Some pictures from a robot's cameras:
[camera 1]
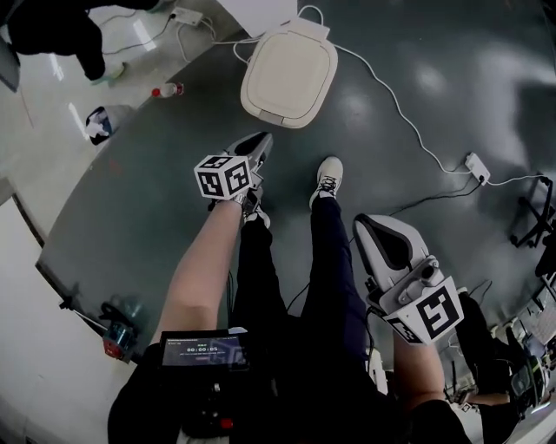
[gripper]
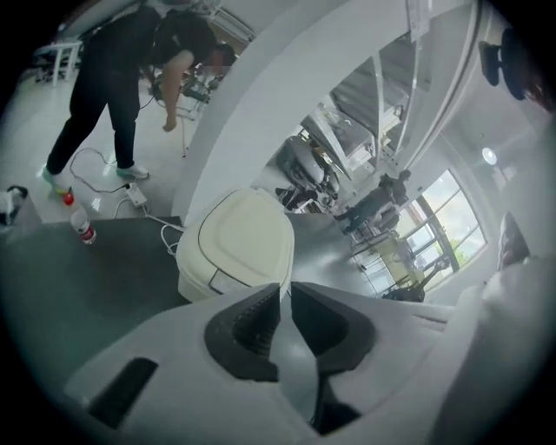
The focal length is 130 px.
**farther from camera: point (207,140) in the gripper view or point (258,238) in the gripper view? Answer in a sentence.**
Comparing point (207,140) in the gripper view with point (258,238) in the gripper view, the object at greater depth is point (207,140) in the gripper view.

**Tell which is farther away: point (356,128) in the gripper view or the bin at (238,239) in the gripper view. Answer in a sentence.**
Between the bin at (238,239) in the gripper view and point (356,128) in the gripper view, the one that lies farther from the camera is point (356,128) in the gripper view.

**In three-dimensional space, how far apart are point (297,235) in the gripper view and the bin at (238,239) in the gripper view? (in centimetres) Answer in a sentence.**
The distance of point (297,235) in the gripper view from the bin at (238,239) in the gripper view is about 108.9 cm.

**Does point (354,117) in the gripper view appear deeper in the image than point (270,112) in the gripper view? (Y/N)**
Y

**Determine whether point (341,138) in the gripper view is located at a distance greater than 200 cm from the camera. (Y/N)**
N

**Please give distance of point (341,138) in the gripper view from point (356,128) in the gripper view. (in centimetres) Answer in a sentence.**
The Euclidean distance from point (341,138) in the gripper view to point (356,128) in the gripper view measures 17.1 cm.

